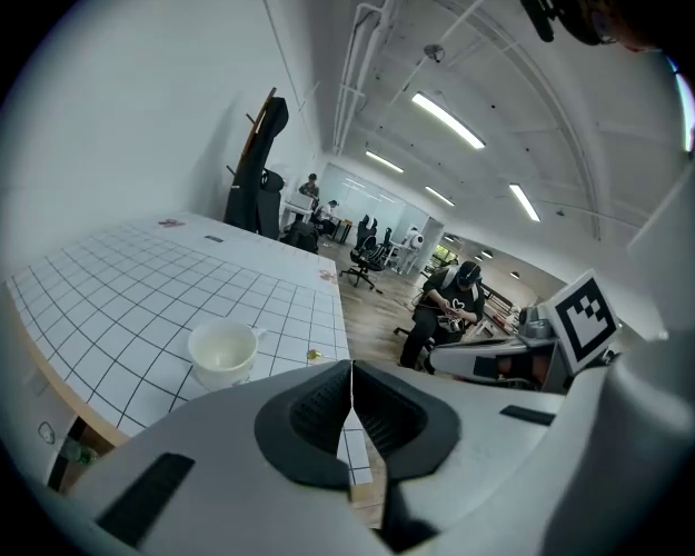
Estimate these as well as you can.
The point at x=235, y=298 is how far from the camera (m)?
0.397 m
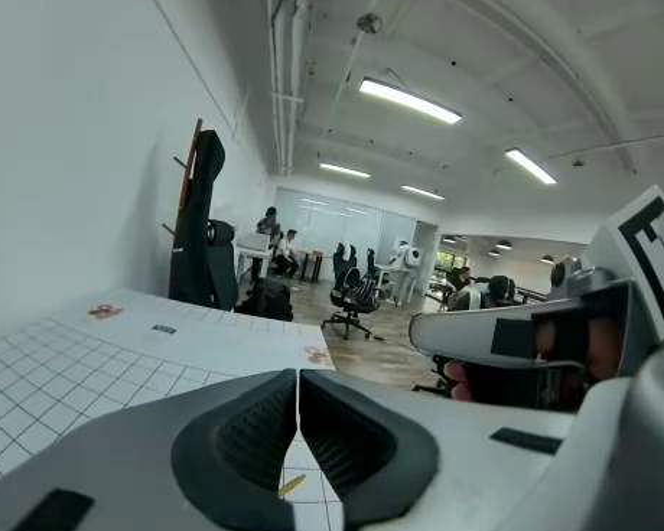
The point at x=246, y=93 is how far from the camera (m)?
1.984 m
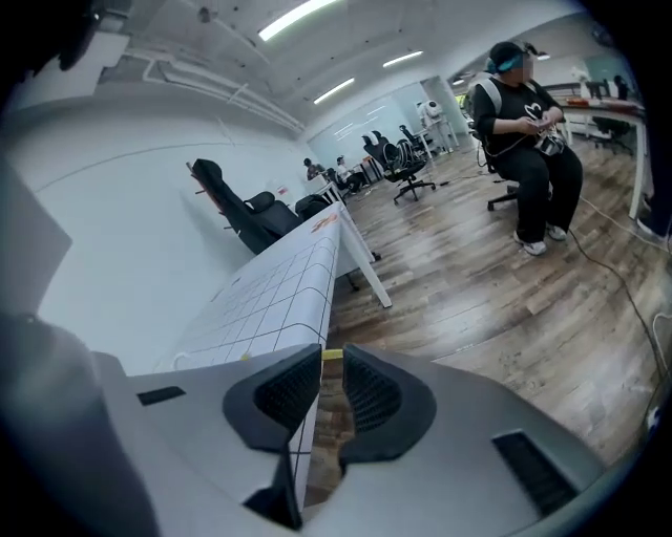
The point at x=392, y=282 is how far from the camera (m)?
1.143 m
